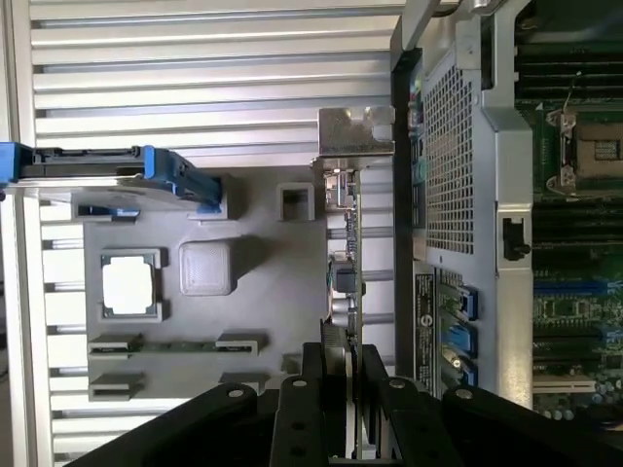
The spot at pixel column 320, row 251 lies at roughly 0.342 metres from the camera.
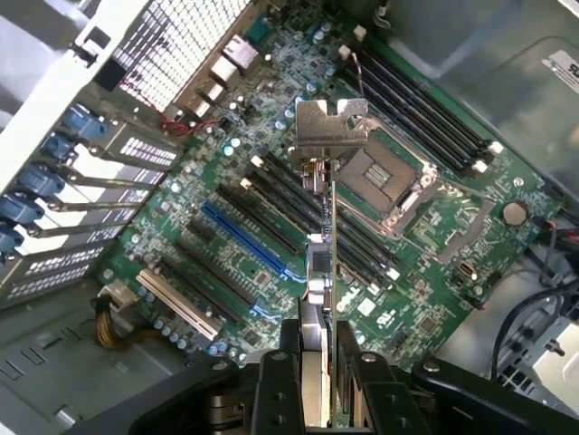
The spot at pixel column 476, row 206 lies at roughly 0.307 metres from the camera.
